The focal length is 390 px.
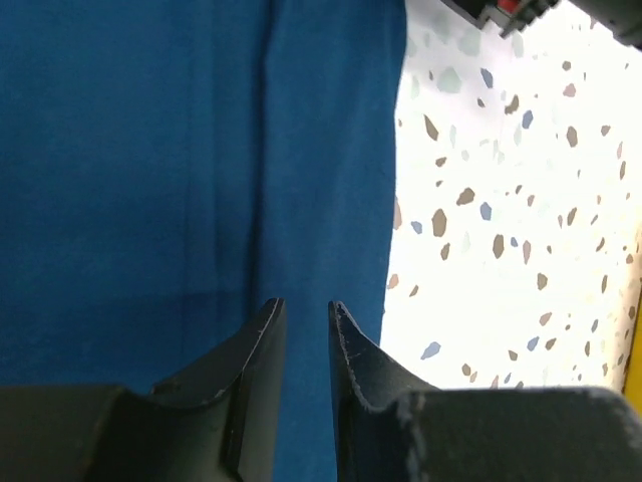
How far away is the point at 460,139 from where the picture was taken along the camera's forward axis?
0.257 meters

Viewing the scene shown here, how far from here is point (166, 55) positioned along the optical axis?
15.0 cm

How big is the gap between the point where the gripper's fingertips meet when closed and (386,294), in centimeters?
10.2

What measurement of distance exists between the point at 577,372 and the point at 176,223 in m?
0.430

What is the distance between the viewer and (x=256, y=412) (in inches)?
3.76

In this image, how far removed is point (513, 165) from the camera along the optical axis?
0.963 feet

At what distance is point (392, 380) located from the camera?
7.7 cm

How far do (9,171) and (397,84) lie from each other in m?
0.183

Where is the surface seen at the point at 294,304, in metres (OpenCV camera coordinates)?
(-0.016, 0.029, 0.191)

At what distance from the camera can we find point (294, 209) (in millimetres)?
187

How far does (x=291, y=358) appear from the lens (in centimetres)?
19.4

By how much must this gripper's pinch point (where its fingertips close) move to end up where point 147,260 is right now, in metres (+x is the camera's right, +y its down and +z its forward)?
(-0.062, -0.018, 0.005)

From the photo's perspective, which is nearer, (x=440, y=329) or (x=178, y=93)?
(x=178, y=93)

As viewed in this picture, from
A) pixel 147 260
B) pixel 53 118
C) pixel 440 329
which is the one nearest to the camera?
pixel 53 118

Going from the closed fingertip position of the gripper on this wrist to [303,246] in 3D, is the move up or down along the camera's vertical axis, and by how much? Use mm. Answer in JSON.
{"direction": "up", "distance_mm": 23}

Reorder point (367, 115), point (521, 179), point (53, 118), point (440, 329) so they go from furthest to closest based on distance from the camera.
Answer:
point (521, 179) > point (440, 329) > point (367, 115) > point (53, 118)

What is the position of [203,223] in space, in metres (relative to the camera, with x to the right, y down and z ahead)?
(-0.052, -0.009, 0.165)

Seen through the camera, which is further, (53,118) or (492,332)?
(492,332)

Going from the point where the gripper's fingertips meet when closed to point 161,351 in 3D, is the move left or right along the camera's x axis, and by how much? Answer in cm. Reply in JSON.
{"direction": "left", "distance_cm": 6.1}

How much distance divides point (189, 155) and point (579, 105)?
0.336 meters

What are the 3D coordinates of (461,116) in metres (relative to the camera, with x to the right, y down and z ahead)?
(0.088, -0.083, 0.255)

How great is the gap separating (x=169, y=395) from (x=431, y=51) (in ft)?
0.775

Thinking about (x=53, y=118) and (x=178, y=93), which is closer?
(x=53, y=118)

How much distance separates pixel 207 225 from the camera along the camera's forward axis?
0.166 meters

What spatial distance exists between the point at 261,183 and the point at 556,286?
0.306m

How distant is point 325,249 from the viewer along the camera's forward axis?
19.8cm

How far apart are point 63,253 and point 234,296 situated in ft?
0.224
